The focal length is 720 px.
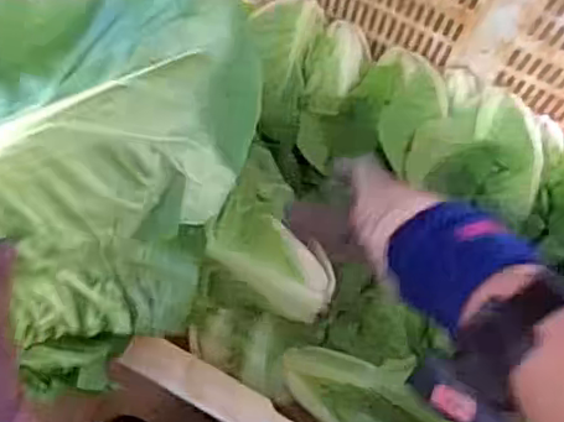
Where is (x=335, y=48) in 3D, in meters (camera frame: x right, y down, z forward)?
(0.055, -0.172, 0.772)

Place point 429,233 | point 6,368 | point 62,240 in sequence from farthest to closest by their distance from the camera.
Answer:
point 429,233
point 62,240
point 6,368

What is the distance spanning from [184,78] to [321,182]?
0.335 meters

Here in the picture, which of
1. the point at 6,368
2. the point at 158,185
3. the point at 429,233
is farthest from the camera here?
the point at 429,233

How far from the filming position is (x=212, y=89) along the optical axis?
37.0cm

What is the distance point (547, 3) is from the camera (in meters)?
0.659

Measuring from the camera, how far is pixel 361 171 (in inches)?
20.26

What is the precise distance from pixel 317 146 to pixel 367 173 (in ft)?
0.636

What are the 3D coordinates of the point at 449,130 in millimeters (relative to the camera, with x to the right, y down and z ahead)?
(163, -79, 723)

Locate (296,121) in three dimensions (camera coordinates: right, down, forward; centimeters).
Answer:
(1.3, -8.7, 70.8)

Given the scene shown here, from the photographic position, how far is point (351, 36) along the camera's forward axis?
0.790 metres

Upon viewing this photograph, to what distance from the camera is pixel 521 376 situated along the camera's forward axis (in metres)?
0.374

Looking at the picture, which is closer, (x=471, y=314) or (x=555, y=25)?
(x=471, y=314)

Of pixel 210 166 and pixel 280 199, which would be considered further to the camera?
pixel 280 199

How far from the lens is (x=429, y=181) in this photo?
0.684 metres

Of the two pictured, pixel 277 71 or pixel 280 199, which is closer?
pixel 280 199

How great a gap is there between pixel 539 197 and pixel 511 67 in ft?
0.466

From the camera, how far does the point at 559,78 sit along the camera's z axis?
0.740 meters

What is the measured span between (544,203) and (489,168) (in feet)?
0.233

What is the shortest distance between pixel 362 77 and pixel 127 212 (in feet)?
1.595

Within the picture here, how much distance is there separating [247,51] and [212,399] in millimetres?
199

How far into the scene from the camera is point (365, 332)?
65.6cm

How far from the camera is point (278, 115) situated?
2.306 feet
